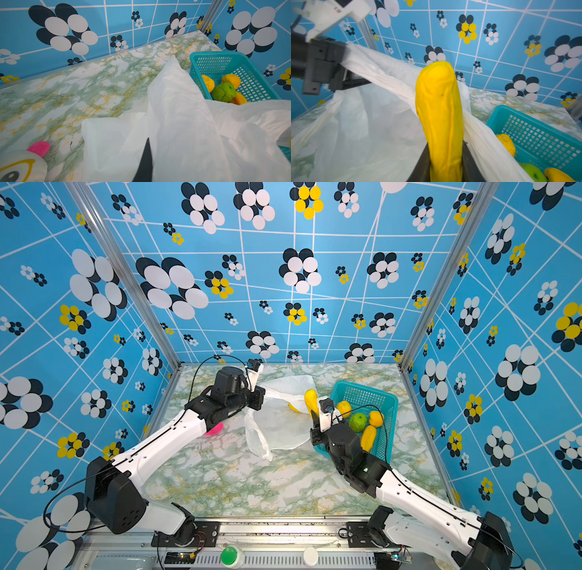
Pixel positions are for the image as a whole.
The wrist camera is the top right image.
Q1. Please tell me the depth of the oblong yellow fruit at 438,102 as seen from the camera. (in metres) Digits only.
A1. 0.071

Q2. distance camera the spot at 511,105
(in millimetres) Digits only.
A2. 489

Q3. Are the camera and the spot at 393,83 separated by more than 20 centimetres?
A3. No.

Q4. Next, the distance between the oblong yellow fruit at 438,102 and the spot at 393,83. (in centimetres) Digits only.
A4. 10.7

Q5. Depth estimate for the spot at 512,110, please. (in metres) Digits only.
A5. 0.332

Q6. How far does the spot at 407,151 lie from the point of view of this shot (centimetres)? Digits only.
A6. 33.3

